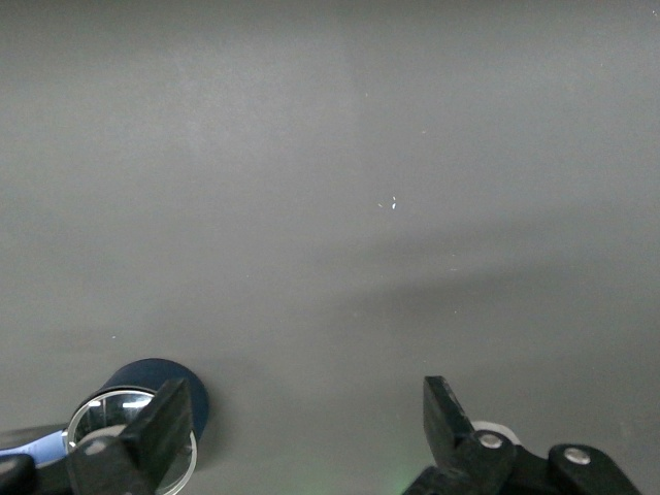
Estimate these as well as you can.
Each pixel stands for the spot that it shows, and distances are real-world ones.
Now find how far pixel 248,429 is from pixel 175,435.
Straight line: 21.4 inches.

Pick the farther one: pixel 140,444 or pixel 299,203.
It would be pixel 299,203.

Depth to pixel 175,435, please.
Estimated at 5.4 inches.

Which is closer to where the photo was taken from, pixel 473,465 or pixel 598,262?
It looks like pixel 473,465 is nearer.

